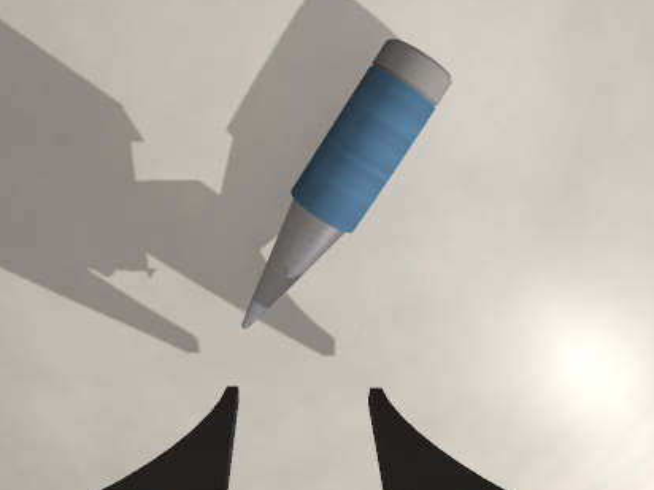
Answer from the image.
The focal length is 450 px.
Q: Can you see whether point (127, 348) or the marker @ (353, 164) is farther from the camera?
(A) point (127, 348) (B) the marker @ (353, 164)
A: A
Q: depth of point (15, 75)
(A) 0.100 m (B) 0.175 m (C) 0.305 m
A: A
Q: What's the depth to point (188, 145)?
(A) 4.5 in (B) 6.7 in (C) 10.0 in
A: A
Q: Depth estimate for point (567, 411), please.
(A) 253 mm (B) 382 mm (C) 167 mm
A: C
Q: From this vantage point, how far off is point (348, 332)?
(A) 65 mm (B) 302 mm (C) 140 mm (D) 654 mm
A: C
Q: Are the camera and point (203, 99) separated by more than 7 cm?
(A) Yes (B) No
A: A
